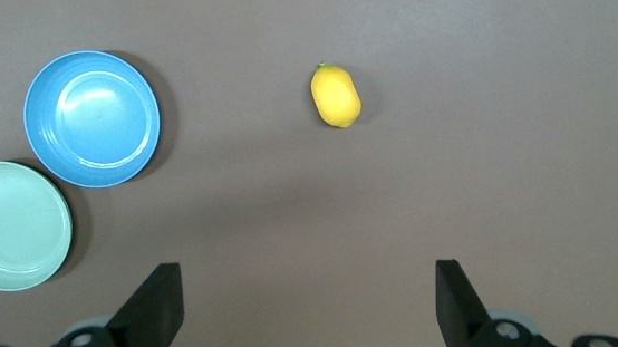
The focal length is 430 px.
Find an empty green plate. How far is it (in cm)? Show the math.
Location: (19, 224)
Opposite edges: (26, 165), (26, 289)
Span in pixels = 289 - 165 = 124 px
Real span ≈ 19.1 cm
Distance = focal length * real span / span in pixels = 430 * 19.1 / 124 = 66.2 cm
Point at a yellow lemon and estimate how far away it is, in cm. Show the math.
Location: (336, 95)
Opposite edges: (322, 64), (347, 126)
Span in pixels = sqrt((347 - 322)^2 + (126 - 64)^2) = 67 px
Real span ≈ 9.0 cm
Distance = focal length * real span / span in pixels = 430 * 9.0 / 67 = 57.8 cm
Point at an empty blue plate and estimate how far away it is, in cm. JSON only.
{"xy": [93, 118], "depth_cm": 62.5}
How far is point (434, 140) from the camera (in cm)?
62.2
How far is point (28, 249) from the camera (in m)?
0.652
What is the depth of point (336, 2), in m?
0.607
